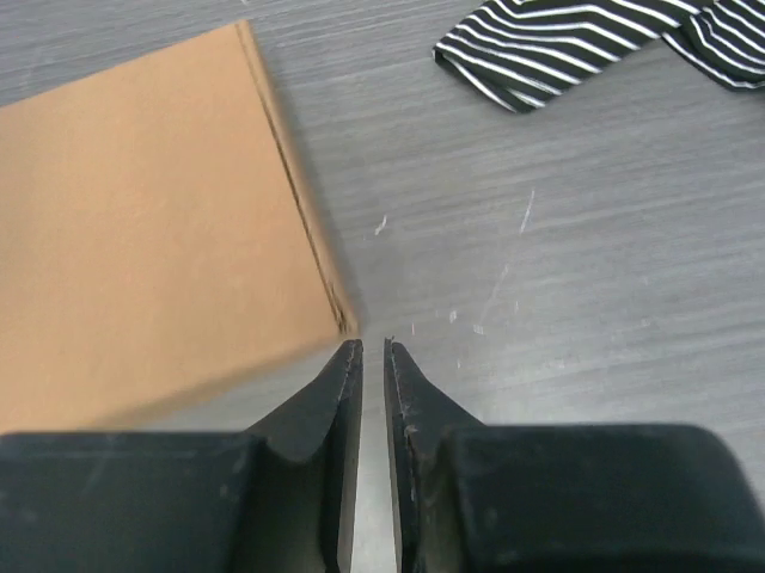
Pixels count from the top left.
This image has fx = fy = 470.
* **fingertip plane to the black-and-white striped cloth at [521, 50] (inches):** 8.6
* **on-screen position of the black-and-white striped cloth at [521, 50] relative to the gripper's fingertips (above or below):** above
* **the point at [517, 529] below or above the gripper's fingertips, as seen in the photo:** below
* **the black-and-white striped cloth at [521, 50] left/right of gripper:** right
